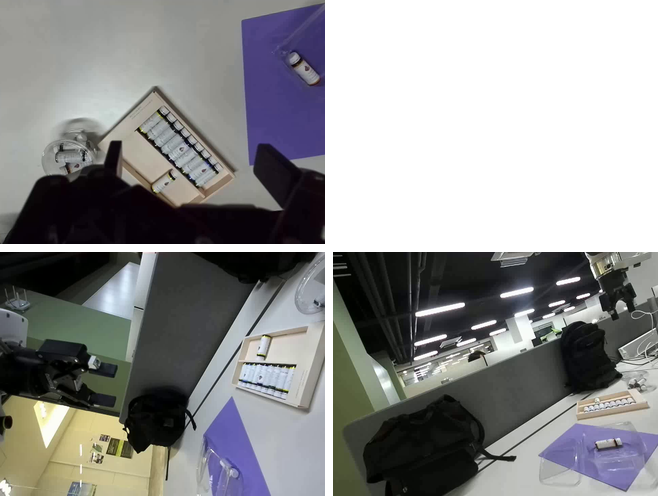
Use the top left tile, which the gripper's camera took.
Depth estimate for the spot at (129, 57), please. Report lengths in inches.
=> Approximately 20.3 in.
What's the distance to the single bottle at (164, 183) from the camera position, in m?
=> Approximately 0.617 m.
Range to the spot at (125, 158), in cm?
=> Approximately 59.8 cm.
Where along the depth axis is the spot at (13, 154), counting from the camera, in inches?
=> Approximately 23.1 in.
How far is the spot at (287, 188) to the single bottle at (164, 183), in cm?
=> Approximately 50.3 cm.
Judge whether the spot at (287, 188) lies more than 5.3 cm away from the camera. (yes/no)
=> Yes.
